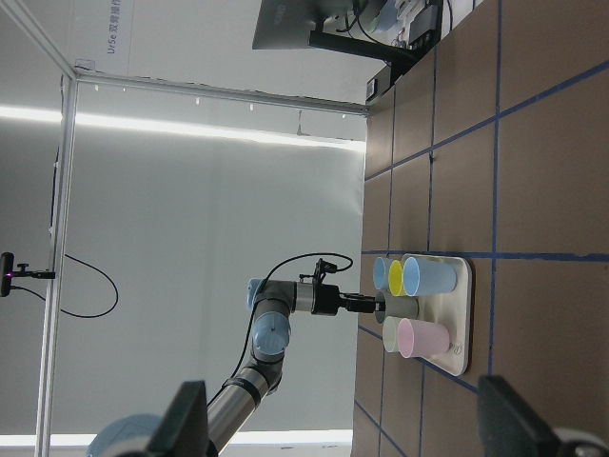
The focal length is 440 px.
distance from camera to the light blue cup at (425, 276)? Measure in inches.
Depth: 33.0 inches.

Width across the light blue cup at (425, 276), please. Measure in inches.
2.6 inches

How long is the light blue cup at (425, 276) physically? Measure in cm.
I'd say 10.1 centimeters.

